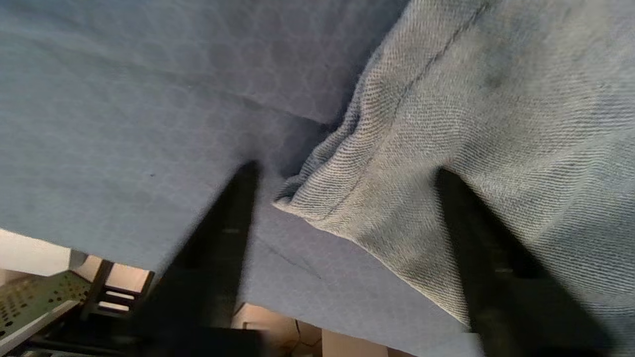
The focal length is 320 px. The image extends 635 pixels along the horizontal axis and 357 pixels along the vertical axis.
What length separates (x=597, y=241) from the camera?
0.430ft

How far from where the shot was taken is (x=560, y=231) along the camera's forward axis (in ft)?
0.43

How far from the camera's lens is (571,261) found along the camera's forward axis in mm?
134

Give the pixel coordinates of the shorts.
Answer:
(446,99)
